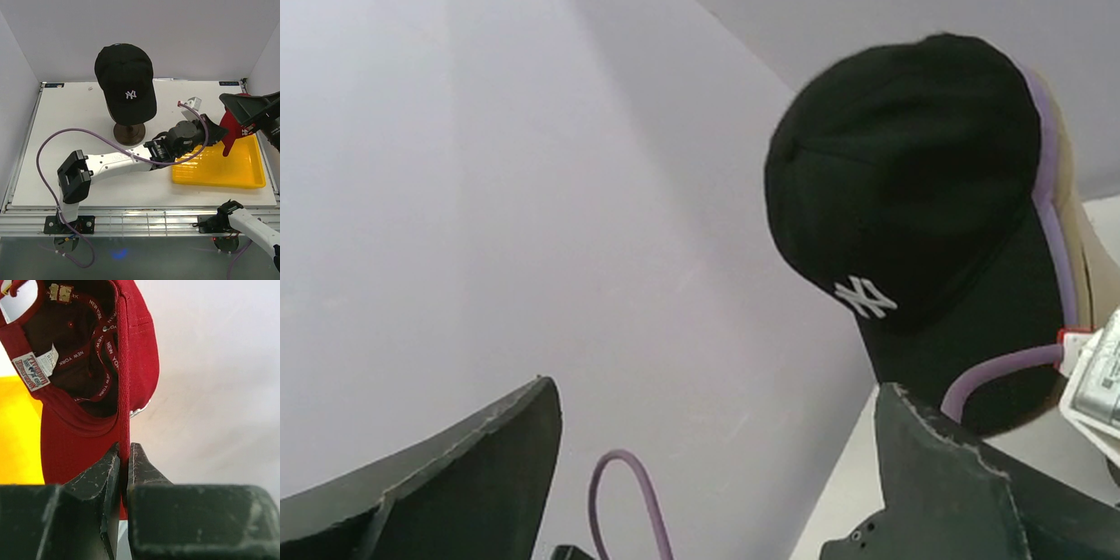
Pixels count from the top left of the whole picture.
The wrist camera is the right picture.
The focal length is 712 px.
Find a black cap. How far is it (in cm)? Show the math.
Pixel: (917, 191)
Edge pixels: (805, 276), (1045, 149)
Apparent size = sqrt((1045 - 805)^2 + (276 - 149)^2) = 272 px
Real size ≈ 15.8 cm
Distance = focal length * real size / apparent size = 712 * 15.8 / 272 = 41.4 cm
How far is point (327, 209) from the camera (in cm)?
79.6
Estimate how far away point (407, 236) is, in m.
0.834
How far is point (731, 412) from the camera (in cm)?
102.7
